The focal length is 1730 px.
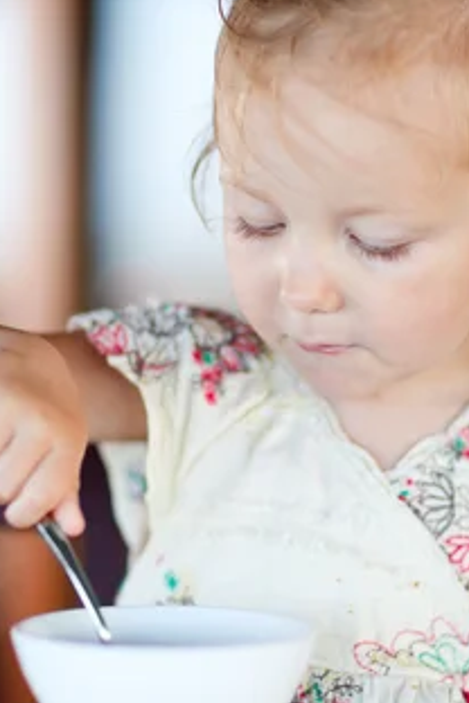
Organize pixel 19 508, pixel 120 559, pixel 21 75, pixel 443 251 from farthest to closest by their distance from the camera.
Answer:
pixel 21 75
pixel 120 559
pixel 443 251
pixel 19 508

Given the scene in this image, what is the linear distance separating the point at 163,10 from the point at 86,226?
0.36 metres

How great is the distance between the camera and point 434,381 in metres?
1.35

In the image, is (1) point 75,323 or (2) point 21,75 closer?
(1) point 75,323

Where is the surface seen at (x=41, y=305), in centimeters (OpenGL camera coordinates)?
(-30, 7, -272)

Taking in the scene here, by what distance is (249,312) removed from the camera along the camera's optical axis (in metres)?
1.19

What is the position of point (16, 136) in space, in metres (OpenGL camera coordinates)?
(-0.34, 0.33, -2.71)

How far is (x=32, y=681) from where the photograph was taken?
2.78 ft

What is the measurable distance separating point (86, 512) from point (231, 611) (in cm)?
46

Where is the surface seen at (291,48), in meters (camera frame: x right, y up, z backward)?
(0.04, 0.20, -1.13)

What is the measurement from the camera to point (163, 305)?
140 cm

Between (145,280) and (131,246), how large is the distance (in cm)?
6

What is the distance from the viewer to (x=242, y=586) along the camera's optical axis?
1.26m

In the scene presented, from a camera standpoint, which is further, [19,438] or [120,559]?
[120,559]

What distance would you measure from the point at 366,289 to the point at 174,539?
0.92ft

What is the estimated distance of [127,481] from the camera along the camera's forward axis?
1360mm

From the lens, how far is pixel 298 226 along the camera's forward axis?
1115mm

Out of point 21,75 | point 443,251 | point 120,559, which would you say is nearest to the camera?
point 443,251

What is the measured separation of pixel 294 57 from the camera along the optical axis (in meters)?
1.13

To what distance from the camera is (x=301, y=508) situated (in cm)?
129

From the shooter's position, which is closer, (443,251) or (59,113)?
(443,251)

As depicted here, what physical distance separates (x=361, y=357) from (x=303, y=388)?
155 millimetres

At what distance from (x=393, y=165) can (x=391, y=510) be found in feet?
0.94
